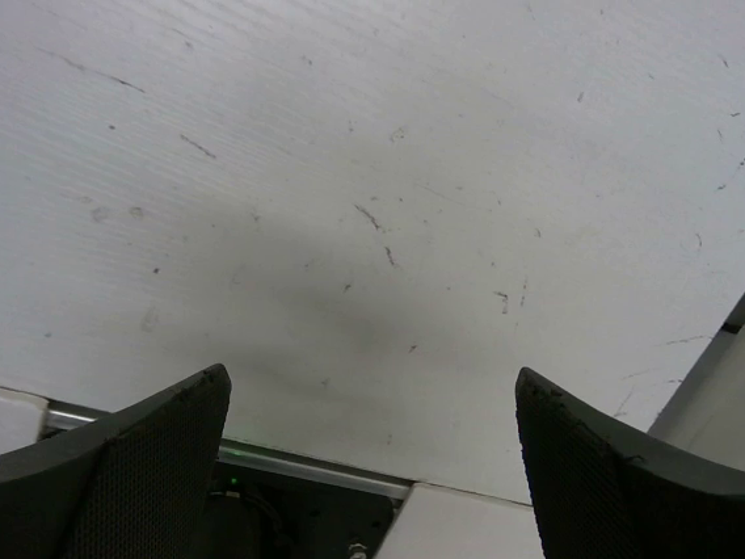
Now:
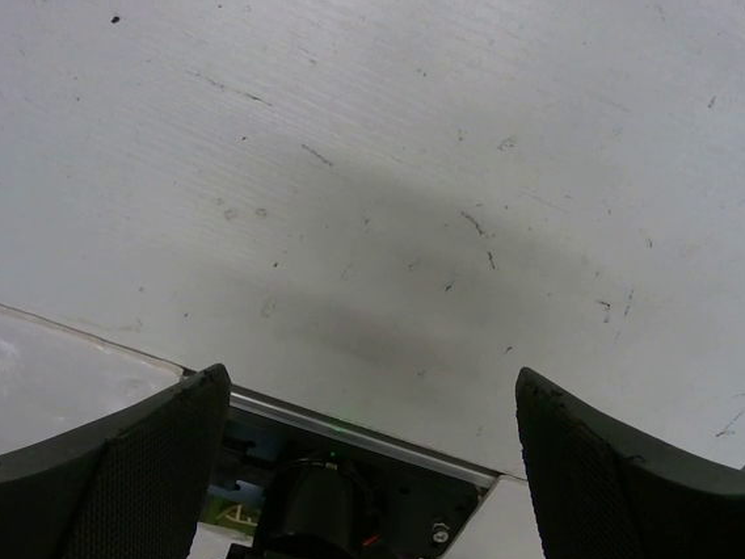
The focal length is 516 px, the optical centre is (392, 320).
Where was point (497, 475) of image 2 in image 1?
[411, 484]
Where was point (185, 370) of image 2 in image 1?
[51, 401]
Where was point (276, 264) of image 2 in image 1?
[156, 270]
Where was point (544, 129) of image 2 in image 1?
[432, 120]
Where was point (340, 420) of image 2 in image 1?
[239, 442]
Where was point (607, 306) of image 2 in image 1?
[505, 297]
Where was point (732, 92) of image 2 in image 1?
[596, 88]
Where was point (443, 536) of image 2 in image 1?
[361, 557]
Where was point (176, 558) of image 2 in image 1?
on the gripper
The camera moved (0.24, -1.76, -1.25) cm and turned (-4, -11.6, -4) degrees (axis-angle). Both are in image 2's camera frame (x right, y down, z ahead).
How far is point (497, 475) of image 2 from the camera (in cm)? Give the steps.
In image 1: (411, 484)
Lens distortion: small
Corrected for the turn = (411, 484) rotated by (4, 11.6, 4) degrees = (506, 453)
Parallax in y = 453 - 475 = -22 px
Pixels from centre = 453 - 320 = 133 px
Depth = (focal length * move down - pixels from centre * move ahead) / parallax = (516 * (-1.76) - 133 * (-1.25)) / (-22) = (-908.16 - (-166.25)) / (-22) = -741.91 / (-22) = 33.7 cm
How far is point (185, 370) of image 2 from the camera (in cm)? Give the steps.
In image 1: (51, 401)
Lens distortion: small
Corrected for the turn = (51, 401) rotated by (4, 11.6, 4) degrees = (184, 340)
Parallax in y = 340 - 370 = -30 px
Pixels from centre = 340 - 320 = 20 px
Depth = (focal length * move down - pixels from centre * move ahead) / parallax = (516 * (-1.76) - 20 * (-1.25)) / (-30) = (-908.16 - (-25)) / (-30) = -883.16 / (-30) = 29.4 cm
